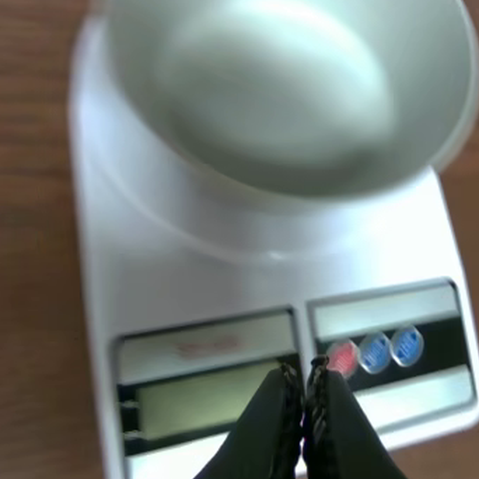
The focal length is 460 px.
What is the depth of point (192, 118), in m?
0.167
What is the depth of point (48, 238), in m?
0.182
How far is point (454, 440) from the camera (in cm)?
20.2
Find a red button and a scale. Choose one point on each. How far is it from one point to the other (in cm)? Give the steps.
Red button: at (342, 350), depth: about 18.1 cm
Scale: at (240, 283), depth: about 17.3 cm
Difference in the image plane: about 4.8 cm
Depth difference = 18.1 - 17.3 = 0.8 cm
Distance = sqrt(difference in the image plane^2 + depth difference^2) = sqrt(4.8^2 + 0.8^2) = 4.9 cm
